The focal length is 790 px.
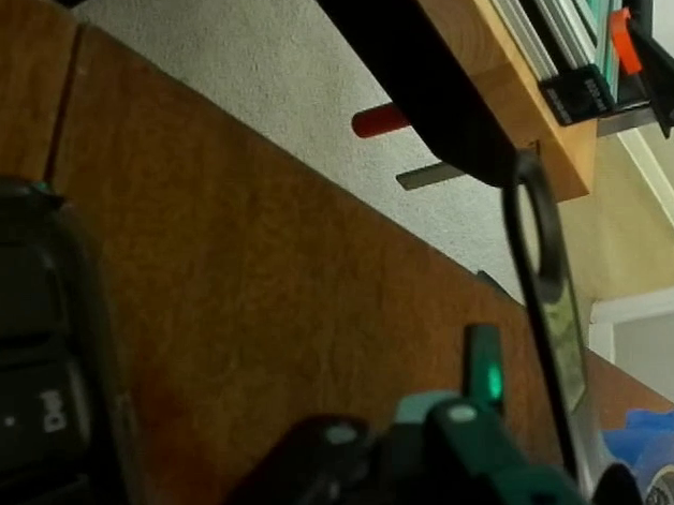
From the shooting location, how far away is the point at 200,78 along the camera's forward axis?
1.28 metres

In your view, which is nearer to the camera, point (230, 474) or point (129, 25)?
point (230, 474)

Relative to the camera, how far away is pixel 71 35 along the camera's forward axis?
0.561 ft

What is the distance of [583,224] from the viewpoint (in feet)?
8.13

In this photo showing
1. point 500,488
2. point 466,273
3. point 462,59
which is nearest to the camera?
point 500,488

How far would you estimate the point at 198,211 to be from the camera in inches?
7.33

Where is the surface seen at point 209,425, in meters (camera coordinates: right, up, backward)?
(-0.027, -0.037, -0.174)

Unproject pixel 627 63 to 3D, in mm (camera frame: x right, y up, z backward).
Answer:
(190, 125, -501)

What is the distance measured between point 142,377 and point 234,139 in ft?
0.22

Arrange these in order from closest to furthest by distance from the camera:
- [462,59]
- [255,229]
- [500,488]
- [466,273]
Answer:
1. [500,488]
2. [255,229]
3. [466,273]
4. [462,59]

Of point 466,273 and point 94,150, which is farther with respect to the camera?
point 466,273

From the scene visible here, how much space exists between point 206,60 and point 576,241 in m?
1.47

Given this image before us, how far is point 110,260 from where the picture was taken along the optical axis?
16.5 centimetres

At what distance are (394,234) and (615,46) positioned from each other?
0.32m

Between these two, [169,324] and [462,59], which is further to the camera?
[462,59]

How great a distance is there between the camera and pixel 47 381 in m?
0.13

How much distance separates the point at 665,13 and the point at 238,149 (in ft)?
8.71

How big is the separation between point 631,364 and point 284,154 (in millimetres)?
2289

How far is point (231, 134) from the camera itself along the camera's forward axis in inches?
7.89

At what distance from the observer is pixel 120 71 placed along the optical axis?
0.585 ft

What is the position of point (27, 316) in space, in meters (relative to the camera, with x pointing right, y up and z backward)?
(-0.046, -0.010, -0.130)

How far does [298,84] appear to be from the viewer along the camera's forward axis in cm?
146.8

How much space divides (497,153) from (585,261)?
6.692 feet
